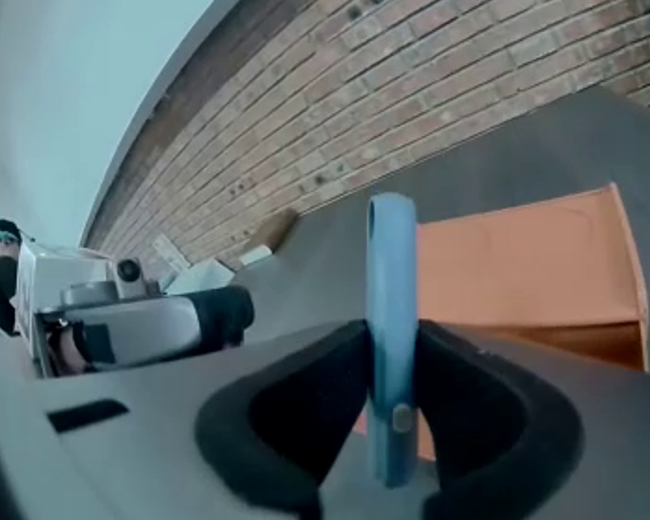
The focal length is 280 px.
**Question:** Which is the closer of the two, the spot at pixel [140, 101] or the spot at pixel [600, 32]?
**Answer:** The spot at pixel [600, 32]

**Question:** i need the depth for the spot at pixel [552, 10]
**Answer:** 31.9 centimetres

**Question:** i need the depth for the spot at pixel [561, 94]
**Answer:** 43.4 centimetres

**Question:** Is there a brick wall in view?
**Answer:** Yes, a brick wall runs across the background.

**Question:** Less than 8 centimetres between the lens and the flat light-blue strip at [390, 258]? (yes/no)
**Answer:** No

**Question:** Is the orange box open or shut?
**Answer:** Open.

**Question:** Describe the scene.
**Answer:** A dark gripper holds a slim, light-blue object upright over a grey surface. An orange box sits to the right, and some white and grey equipment is on the left. A brick wall stands in the background.

